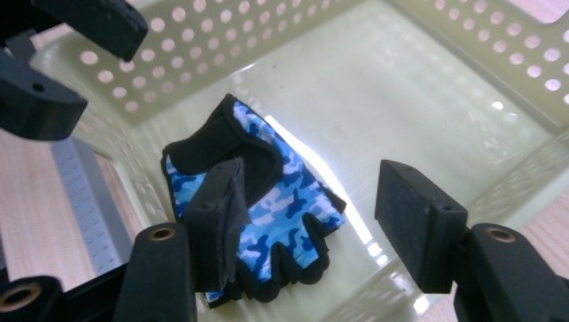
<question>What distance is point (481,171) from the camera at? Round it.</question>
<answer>Point (481,171) appears at a camera distance of 0.20 m.</answer>
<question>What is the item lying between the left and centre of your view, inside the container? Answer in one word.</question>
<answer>Glove</answer>
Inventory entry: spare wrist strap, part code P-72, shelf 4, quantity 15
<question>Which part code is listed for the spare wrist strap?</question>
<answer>P-72</answer>
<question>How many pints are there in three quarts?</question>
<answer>Six pints</answer>
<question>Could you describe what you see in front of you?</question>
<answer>A blue camouflage fingerless glove with black trim lies in a cream plastic basket with perforated sides. The basket sits on a light wood-look surface, and a grey object is beside it on the left. Dark gripper fingers reach into view from the left and the bottom.</answer>
